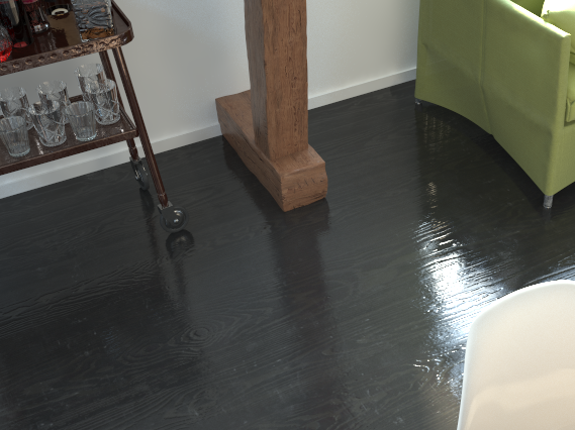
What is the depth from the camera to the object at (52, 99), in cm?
283.5
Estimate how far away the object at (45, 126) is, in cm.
274.0
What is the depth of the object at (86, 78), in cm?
291.2
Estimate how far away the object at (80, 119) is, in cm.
276.1
